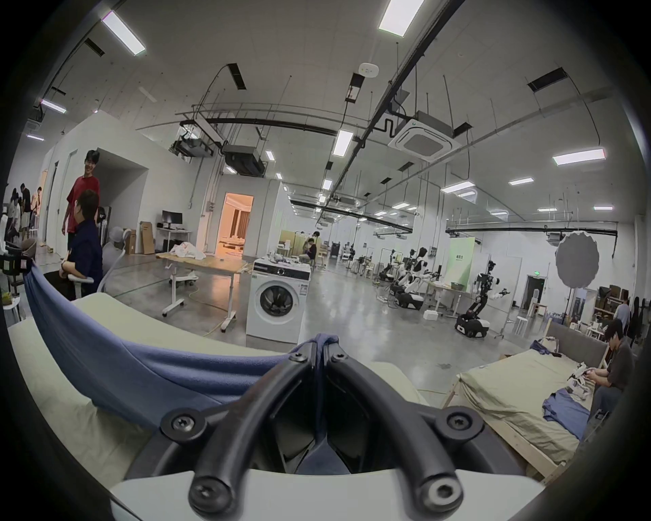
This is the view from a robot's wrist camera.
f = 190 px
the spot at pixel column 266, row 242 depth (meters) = 6.59
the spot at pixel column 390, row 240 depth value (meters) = 8.29
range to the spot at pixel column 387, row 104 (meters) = 2.32
